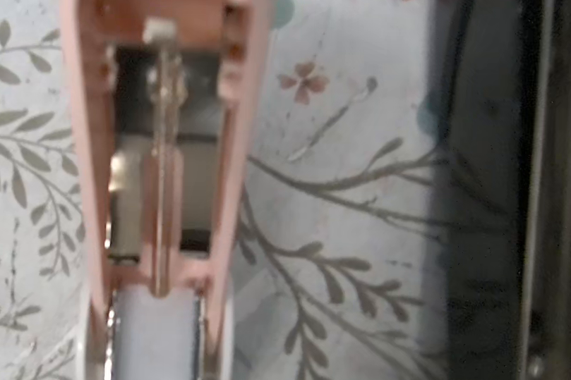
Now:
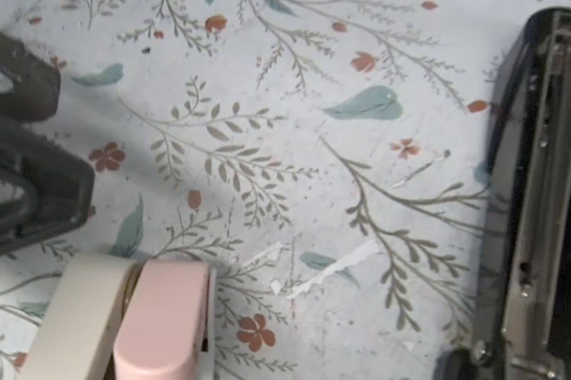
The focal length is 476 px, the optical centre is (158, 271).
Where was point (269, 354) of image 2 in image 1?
out of view
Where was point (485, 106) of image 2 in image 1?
out of view
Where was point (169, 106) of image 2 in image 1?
out of view
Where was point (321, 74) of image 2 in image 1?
out of view
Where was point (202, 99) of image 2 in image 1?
out of view
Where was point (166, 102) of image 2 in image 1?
out of view
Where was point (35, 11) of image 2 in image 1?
out of view
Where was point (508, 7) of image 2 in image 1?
out of view
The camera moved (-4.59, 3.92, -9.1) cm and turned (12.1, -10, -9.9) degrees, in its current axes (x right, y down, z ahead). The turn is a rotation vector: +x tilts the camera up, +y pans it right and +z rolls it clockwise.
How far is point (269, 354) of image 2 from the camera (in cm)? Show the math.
Same point in image 1: out of view, so can't triangulate
Depth by eye ≈ 17.8 cm
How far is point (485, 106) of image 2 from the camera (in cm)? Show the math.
Same point in image 1: out of view, so can't triangulate
Depth by eye ≈ 20.7 cm
